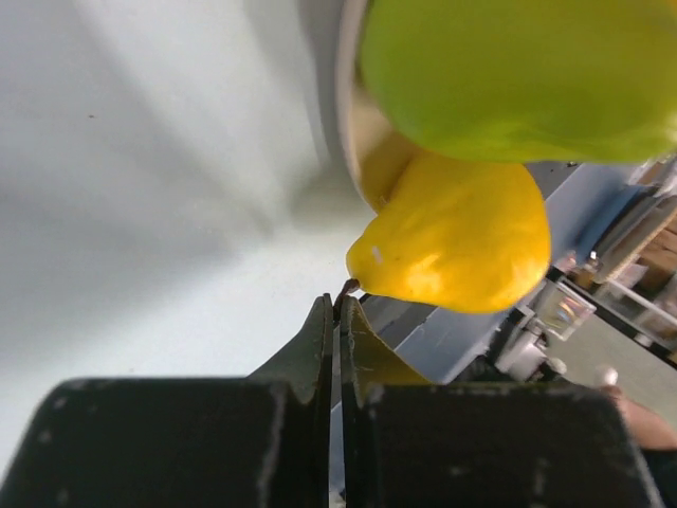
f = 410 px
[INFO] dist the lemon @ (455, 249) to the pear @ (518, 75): 3 inches
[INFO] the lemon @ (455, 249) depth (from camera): 6 inches
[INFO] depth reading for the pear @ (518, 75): 4 inches
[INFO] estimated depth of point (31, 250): 4 inches
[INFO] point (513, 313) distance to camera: 32 inches
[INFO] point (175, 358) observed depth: 7 inches
